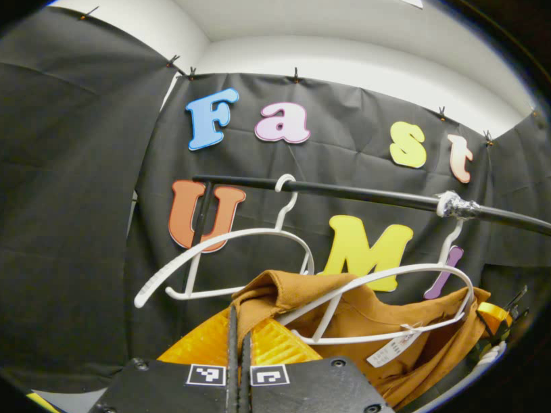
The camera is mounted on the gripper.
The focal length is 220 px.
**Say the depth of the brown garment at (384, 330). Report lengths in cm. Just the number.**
16.9

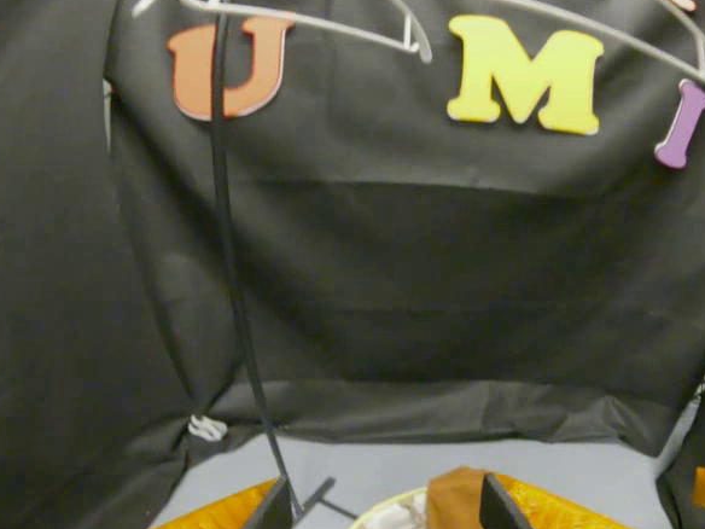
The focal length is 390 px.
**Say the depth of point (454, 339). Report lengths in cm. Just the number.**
89.2

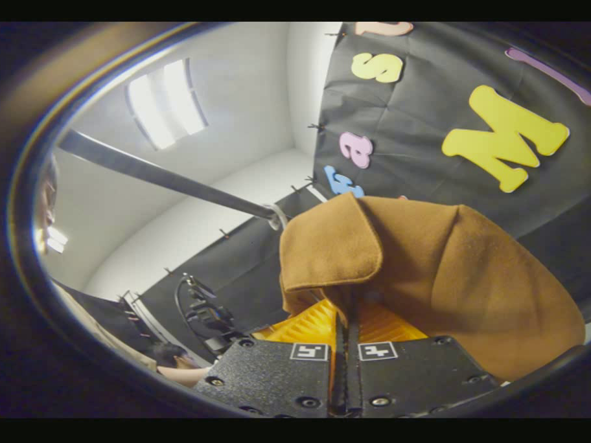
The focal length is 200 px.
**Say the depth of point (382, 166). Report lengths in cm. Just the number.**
70.3

